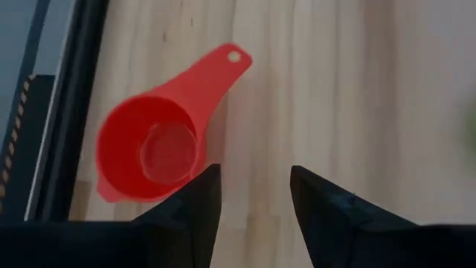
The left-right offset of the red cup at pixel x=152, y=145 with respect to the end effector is 82 millimeters left.
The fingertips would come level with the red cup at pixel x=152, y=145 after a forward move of 86 millimeters.
